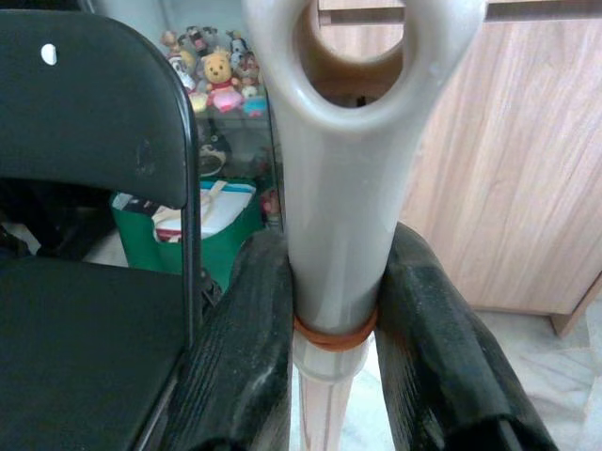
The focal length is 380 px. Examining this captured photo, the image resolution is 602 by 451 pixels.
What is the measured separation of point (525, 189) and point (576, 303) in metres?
0.346

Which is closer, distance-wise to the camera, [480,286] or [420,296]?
[420,296]

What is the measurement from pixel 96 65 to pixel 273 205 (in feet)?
2.349

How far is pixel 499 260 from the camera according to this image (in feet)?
2.543

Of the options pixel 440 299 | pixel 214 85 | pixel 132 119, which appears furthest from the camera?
pixel 214 85

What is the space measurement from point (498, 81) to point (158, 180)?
18.89 inches

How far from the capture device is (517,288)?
820 mm

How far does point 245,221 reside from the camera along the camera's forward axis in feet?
3.019

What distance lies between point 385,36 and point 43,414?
0.631 meters

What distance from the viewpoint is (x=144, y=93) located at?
1.268ft

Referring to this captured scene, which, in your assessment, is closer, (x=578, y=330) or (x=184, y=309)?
(x=184, y=309)

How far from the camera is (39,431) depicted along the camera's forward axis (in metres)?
0.414

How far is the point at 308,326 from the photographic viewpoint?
0.086 metres

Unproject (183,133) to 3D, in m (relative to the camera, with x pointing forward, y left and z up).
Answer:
(0.386, 0.122, 0.093)

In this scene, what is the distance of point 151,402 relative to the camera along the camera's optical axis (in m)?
0.432

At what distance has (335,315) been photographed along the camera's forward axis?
0.081 metres

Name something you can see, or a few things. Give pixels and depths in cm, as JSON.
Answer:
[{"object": "pale broom handle", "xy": [339, 206], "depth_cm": 6.3}]

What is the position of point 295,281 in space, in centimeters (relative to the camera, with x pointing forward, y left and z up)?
(8.0, 0.2, -1.2)
